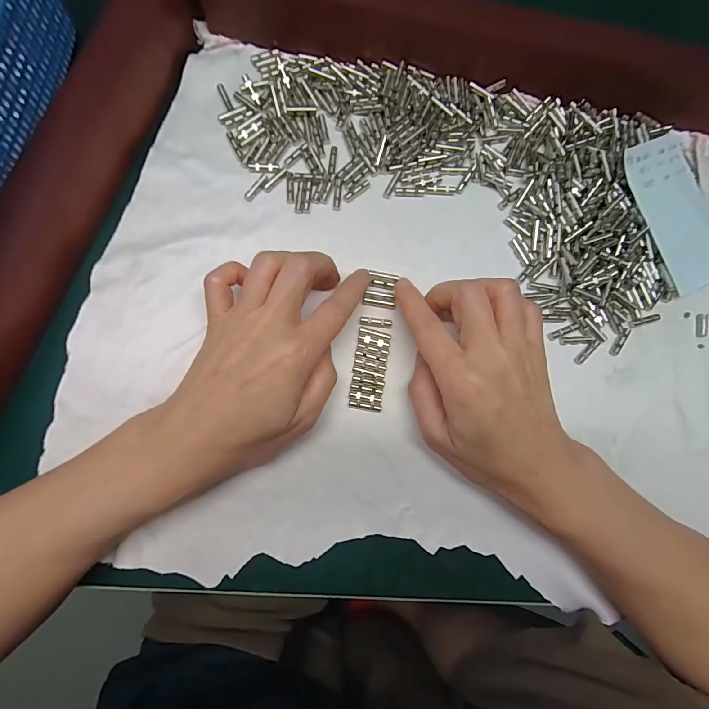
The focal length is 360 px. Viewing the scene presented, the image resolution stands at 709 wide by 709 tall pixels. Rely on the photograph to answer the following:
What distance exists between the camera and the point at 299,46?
0.249 meters

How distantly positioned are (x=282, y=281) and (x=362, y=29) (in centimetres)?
19.5

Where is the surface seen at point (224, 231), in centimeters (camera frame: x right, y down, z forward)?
(-8.4, -7.9, 23.2)

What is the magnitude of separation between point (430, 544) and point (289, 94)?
0.303m

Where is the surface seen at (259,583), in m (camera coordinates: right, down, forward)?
(-0.053, 0.129, 0.203)

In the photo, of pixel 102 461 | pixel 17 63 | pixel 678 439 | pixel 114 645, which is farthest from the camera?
pixel 114 645

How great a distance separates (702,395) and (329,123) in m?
0.310

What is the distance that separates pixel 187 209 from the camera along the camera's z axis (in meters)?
0.232

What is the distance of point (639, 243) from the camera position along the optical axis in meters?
0.244

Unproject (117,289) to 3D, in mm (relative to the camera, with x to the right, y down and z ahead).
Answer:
(-145, -40, 221)

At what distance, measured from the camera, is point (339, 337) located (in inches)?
8.98

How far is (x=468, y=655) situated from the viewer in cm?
23.8

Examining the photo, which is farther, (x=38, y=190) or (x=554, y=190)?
(x=554, y=190)

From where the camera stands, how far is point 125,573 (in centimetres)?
19.4

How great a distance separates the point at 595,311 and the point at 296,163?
0.222 metres

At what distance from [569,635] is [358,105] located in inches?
14.05

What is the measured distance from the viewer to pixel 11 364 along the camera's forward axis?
8.01 inches

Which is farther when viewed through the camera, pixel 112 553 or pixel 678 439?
pixel 678 439

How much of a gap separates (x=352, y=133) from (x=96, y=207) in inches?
6.71

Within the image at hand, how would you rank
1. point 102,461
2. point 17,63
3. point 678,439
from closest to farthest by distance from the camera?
1. point 102,461
2. point 17,63
3. point 678,439

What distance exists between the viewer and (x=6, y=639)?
0.164 m

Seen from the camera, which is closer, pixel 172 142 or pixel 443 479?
pixel 443 479

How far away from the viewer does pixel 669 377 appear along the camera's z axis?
0.783ft
